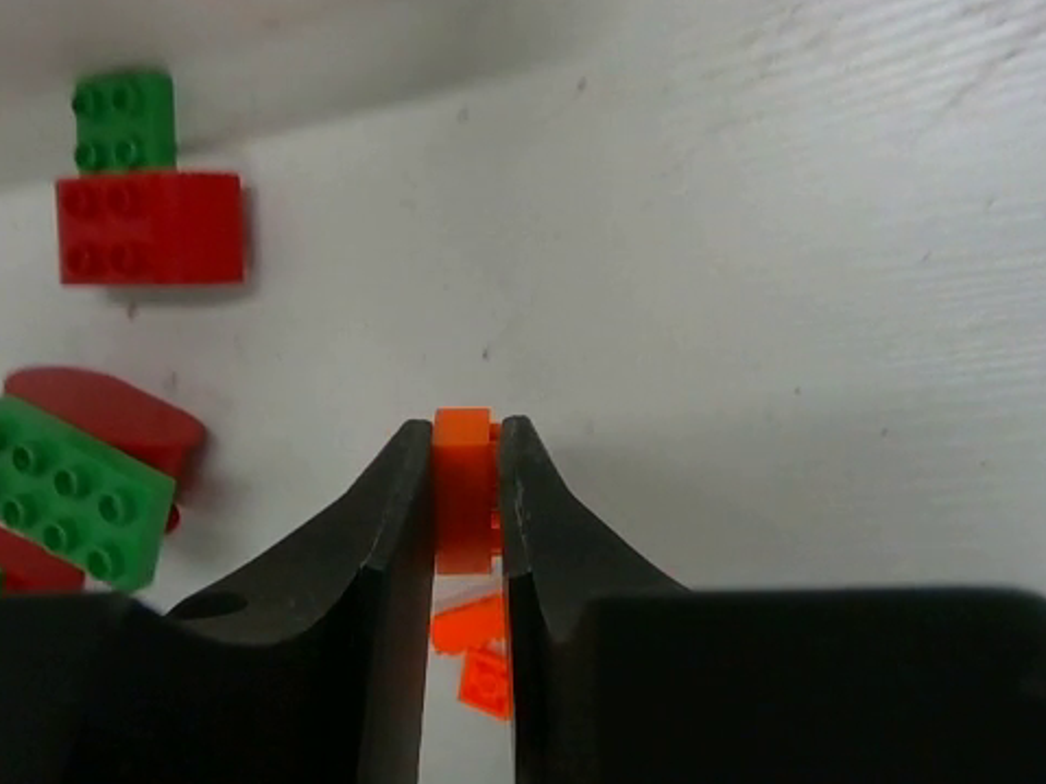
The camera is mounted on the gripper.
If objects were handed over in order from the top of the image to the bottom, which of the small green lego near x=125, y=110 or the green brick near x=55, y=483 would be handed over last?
the green brick
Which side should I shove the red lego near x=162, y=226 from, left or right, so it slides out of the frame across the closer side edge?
right
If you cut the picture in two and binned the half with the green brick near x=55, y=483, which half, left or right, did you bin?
left
